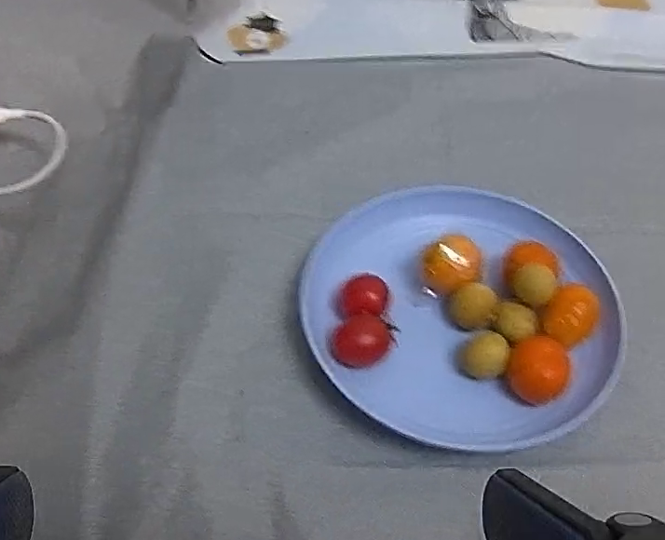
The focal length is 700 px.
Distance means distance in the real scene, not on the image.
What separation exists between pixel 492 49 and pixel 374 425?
1.304ft

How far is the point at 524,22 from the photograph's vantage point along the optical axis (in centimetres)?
65.3

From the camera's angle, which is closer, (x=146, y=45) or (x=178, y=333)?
(x=178, y=333)

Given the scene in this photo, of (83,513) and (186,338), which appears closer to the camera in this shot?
(83,513)

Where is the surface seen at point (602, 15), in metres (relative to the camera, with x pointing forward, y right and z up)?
(0.658, 0.288, 0.268)

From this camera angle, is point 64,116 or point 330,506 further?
point 64,116

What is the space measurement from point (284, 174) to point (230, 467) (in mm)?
236

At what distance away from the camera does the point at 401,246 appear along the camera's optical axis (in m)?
0.450

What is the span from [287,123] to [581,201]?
0.239 metres

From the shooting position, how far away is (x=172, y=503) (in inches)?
13.36

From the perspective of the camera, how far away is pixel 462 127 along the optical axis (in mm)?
547

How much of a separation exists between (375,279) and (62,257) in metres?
0.181

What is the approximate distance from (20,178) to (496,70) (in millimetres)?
435

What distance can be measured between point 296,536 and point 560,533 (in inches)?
9.76

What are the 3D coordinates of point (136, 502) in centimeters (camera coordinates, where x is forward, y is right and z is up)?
(33.9, -10.2, -12.2)

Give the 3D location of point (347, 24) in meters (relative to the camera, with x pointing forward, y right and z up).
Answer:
(0.657, 0.018, 0.243)

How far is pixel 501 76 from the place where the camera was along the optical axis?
1.944 feet

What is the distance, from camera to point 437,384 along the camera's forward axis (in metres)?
0.387

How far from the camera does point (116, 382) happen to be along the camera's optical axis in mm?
387

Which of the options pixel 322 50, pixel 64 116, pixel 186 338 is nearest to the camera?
pixel 64 116

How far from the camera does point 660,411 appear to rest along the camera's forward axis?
373 millimetres

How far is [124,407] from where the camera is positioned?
376 mm

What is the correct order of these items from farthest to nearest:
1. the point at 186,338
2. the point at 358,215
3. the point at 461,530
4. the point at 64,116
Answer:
1. the point at 358,215
2. the point at 186,338
3. the point at 64,116
4. the point at 461,530
